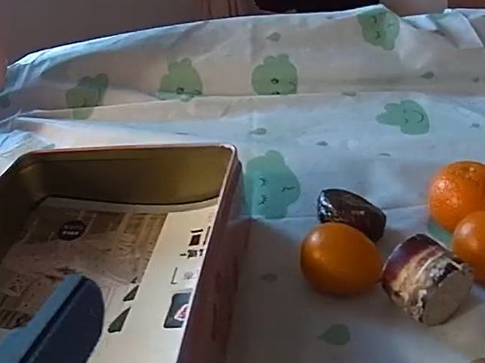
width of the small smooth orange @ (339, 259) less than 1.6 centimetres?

No

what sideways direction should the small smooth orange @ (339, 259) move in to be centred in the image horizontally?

Left

